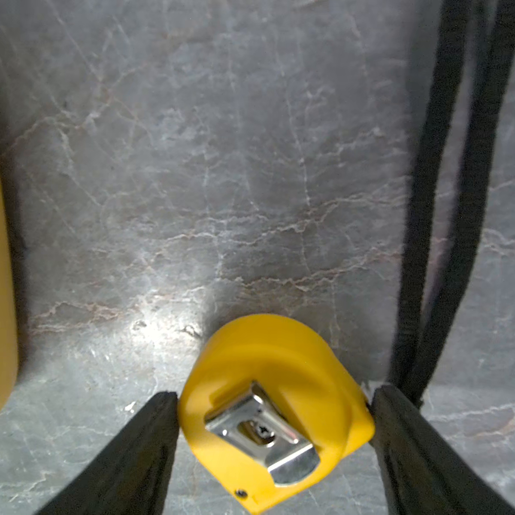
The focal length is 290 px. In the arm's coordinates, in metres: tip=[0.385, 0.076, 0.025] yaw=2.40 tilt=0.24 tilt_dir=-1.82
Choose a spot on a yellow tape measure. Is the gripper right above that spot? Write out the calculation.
Yellow tape measure: pixel (270, 414)
Spot straight below the gripper: (276, 413)
Error right in the picture ~ 0.000 m
Error up in the picture ~ 0.011 m
Picture right, in the arm's axes = (cos(yaw), sin(yaw)) = (cos(2.40), sin(2.40)) = (-0.737, 0.675)
Picture up, in the arm's axes = (-sin(yaw), cos(yaw)) = (-0.675, -0.737)
Move = error right * picture right + error up * picture up = 0.000 * (-0.737, 0.675) + 0.011 * (-0.675, -0.737) = (-0.007, -0.008) m
Target = tip + move = (0.385, 0.076) + (-0.007, -0.008) = (0.378, 0.068) m
Distance to move = sqrt((-0.007)**2 + (-0.008)**2) = 0.011 m
Lined up (within 0.02 m)? 0.011 < 0.02, so yes
